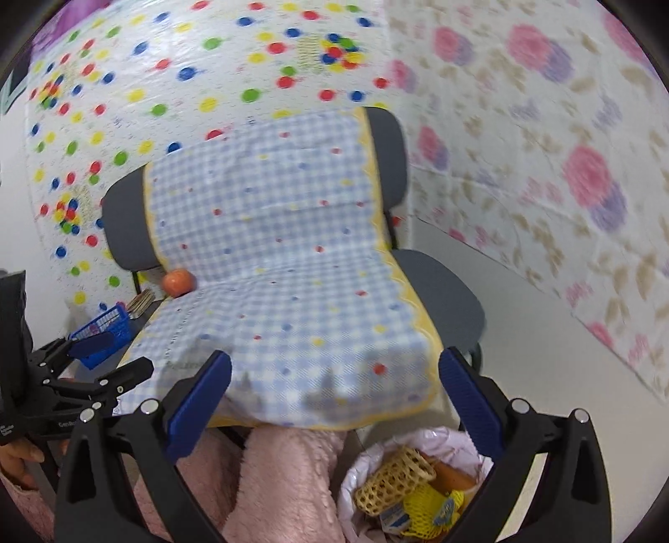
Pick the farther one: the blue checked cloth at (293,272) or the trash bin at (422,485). The blue checked cloth is further away.
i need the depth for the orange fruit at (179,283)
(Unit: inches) About 22 inches from the camera.
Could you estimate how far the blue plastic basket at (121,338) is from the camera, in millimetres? 400 millimetres from the camera.
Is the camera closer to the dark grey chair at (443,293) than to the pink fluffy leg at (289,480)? no
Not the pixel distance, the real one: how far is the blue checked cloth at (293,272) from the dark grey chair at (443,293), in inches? ~13 inches
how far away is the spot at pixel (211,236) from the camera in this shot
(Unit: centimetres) The camera is 55 centimetres from the spot at pixel (211,236).
